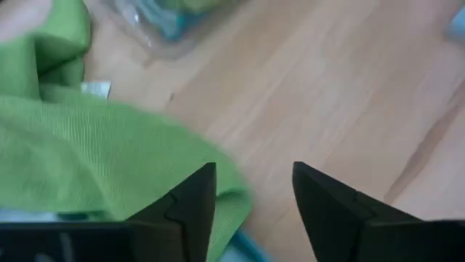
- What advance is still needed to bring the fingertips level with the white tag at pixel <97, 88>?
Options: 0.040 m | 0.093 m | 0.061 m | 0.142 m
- 0.142 m
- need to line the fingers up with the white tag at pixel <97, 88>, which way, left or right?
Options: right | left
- left
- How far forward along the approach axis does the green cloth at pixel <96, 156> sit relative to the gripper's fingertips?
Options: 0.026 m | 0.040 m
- 0.040 m
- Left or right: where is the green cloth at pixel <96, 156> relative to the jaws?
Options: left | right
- left
